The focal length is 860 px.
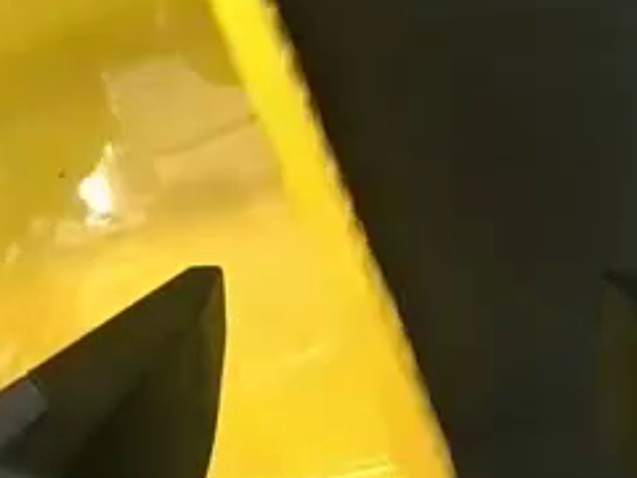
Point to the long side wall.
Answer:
[311,266]

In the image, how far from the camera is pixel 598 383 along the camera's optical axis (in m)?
0.181

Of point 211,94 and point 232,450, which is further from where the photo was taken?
point 232,450

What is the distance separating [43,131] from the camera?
6.64 inches

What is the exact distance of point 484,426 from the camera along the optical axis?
189mm

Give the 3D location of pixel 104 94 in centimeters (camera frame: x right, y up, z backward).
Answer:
(-4.1, 2.8, -16.3)

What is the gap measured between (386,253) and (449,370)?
30mm

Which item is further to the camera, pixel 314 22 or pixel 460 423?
pixel 460 423

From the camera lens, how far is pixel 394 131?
161 mm

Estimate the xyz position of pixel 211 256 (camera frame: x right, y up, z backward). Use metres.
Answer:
(-0.022, -0.003, -0.176)

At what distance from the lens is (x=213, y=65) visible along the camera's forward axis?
0.518 ft

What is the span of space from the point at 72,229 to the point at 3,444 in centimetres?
11.9

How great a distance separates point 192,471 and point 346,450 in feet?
0.351

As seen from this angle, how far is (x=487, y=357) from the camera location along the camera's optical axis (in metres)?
0.181

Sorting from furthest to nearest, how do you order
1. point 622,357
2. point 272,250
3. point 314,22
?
point 272,250, point 314,22, point 622,357

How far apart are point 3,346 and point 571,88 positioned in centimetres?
13.1

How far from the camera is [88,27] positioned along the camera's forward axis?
15.8cm

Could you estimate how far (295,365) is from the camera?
18.6cm
